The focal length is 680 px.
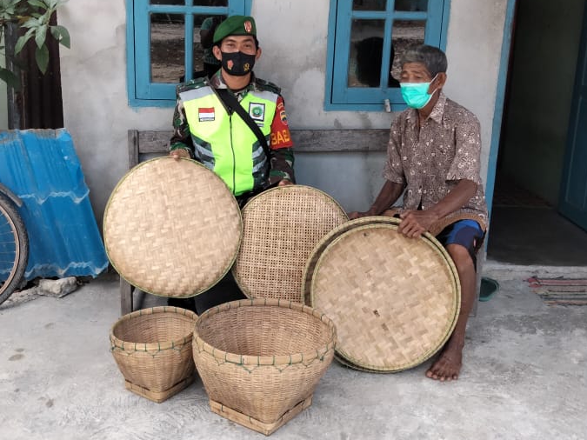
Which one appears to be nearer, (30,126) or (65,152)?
(65,152)

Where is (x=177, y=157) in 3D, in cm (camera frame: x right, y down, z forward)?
(-58, -31, 335)

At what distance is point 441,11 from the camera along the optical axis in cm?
389

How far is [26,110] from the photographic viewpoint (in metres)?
5.22

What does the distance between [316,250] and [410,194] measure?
2.03 ft

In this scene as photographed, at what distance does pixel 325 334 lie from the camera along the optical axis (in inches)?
114

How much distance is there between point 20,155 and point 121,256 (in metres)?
0.98

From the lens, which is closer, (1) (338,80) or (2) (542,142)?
(1) (338,80)

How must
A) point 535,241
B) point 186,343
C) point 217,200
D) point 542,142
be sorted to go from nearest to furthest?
1. point 186,343
2. point 217,200
3. point 535,241
4. point 542,142

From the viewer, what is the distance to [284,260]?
3475mm

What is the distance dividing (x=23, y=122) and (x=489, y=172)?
3.46 m

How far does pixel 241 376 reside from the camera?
8.43 ft

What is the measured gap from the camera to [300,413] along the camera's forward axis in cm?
291

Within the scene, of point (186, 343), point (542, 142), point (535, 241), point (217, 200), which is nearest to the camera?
point (186, 343)

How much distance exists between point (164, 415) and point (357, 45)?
91.3 inches

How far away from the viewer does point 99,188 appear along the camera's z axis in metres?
4.05

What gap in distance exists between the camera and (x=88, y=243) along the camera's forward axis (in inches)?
155

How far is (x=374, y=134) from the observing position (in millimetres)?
3959

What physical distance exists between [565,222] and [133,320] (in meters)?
3.93

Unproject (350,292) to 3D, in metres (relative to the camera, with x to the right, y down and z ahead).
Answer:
(0.27, 0.34, 3.26)

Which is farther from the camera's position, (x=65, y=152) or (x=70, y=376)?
(x=65, y=152)

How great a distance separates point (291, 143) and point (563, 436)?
1906 millimetres

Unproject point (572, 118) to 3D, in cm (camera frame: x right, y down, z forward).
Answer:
(226, -83, 561)
